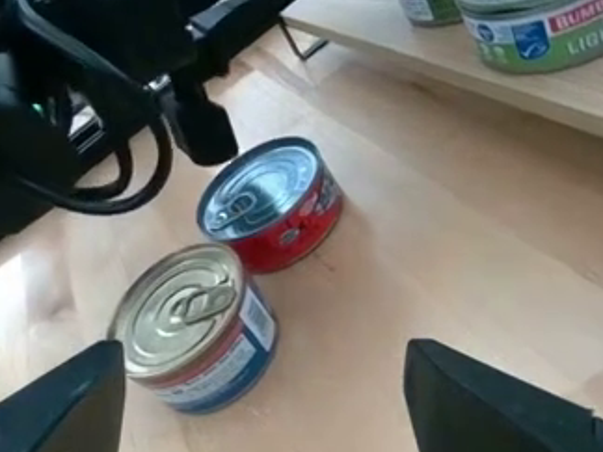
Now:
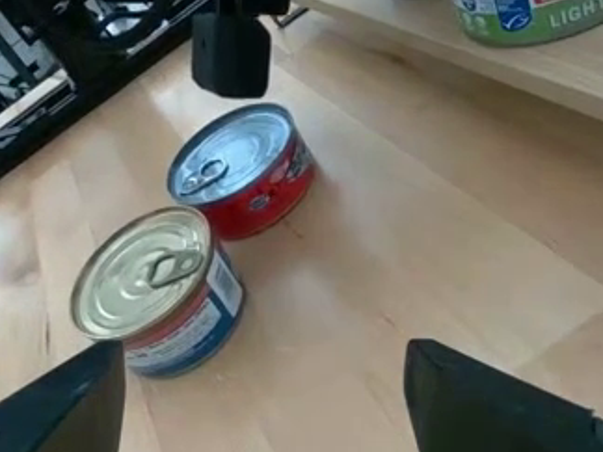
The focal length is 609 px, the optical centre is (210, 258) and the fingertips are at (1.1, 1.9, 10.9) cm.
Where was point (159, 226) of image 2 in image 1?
[190, 262]
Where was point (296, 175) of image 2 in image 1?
[325, 208]
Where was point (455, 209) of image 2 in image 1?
[485, 238]
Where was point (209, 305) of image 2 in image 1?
[243, 341]
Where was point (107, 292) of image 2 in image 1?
[142, 330]
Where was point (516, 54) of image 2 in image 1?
[536, 81]
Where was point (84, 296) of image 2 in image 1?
[120, 334]
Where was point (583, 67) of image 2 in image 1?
out of view
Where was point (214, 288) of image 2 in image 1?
[247, 324]
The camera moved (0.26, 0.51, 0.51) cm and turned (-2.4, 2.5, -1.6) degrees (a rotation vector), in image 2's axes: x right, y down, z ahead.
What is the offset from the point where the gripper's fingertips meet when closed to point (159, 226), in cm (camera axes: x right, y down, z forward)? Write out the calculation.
In image 1: (190, 262)
Lens distortion: small
Without the rotation = (190, 262) rotated by (2.4, -2.5, 1.6) degrees = (164, 236)
Disparity in y = 236 − 226 = 10 px
Pixels from centre = 236 − 258 = -22 px
Depth = (focal length × move down − pixels from centre × move ahead) / disparity = (609 × 0.51 − (-22) × 0.51) / 10 = (310.59 − (-11.22)) / 10 = 321.81 / 10 = 32.2 cm
Right of the camera = (x − centre x) × depth / focal length = (159 − 210) × 32.2 / 609 = -2.7 cm
Down from the camera = (y − centre y) × depth / focal length = (226 − 258) × 32.2 / 609 = -1.7 cm
From the fingertips = (right, down, depth) − fingertips = (-2.7, -1.7, 32.2) − (1.1, 1.9, 10.9) = (-3.8, -3.6, 21.3) cm
Between the fingers? no
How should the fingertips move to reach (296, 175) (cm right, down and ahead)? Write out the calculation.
In image 1: (325, 208)
Lens distortion: small, but the point shifts too little to triangulate reliably
Depth by eye ≈ 34.5 cm
Right of the camera = (x − centre x) × depth / focal length = (296 − 210) × 34.5 / 609 = 4.9 cm
Down from the camera = (y − centre y) × depth / focal length = (175 − 258) × 34.5 / 609 = -4.7 cm
From the fingertips = (right, down, depth) − fingertips = (4.9, -4.7, 34.5) − (1.1, 1.9, 10.9) = (3.8, -6.6, 23.6) cm
Between the fingers? no
